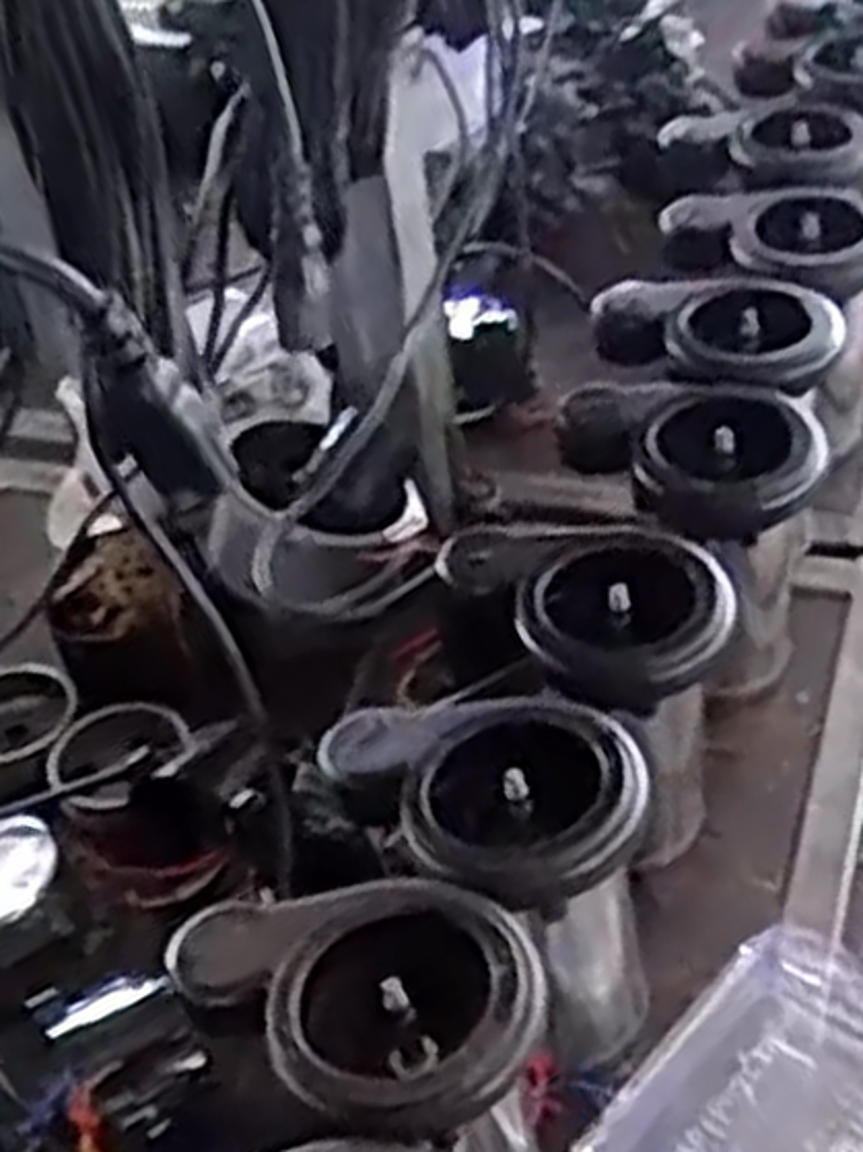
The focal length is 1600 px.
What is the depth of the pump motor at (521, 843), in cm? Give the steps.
Endpoints: (345, 715), (625, 1055)
Real size ~ 23.3 cm
Size in pixels = sqrt((625 - 345)**2 + (1055 - 715)**2) = 440 px
Distance = focal length * real size / size in pixels = 1600 * 23.3 / 440 = 84.7 cm
